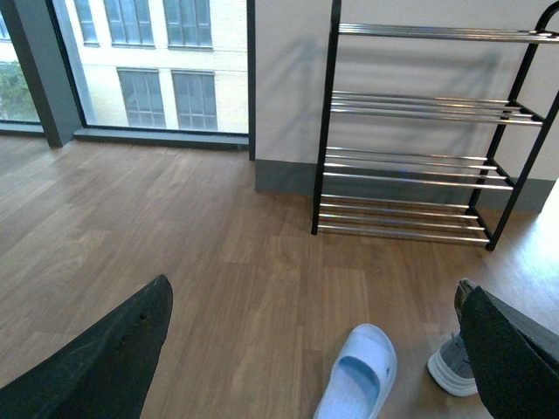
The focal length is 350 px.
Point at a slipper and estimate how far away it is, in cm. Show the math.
Location: (363, 370)
Endpoints: (333, 368), (389, 389)
Size in the image = √((389 - 333)² + (389 - 368)²) = 60 px
Real size ≈ 9.4 cm
Depth = focal length · real size / size in the image = 350 · 9.4 / 60 = 54.8 cm
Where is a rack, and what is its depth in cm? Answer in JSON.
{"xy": [338, 213], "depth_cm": 107.4}
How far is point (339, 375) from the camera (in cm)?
57.3
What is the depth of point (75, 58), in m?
1.596
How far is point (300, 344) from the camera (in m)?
0.670
